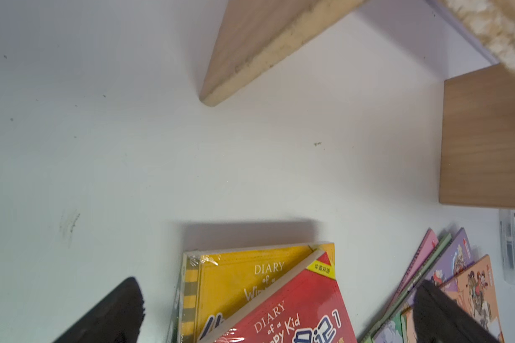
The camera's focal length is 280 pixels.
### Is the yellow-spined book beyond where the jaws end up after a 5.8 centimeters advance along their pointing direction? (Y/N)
Y

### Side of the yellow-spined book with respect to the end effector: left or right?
left

